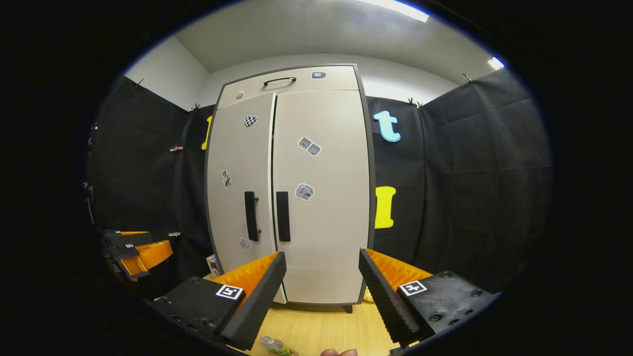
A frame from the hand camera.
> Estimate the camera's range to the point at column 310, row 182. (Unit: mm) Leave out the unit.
384
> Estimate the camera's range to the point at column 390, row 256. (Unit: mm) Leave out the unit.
988
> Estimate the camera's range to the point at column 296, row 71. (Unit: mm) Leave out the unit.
443
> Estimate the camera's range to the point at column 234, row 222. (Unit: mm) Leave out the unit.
398
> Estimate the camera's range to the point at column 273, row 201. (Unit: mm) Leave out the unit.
394
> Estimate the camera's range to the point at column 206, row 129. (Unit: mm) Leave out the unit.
988
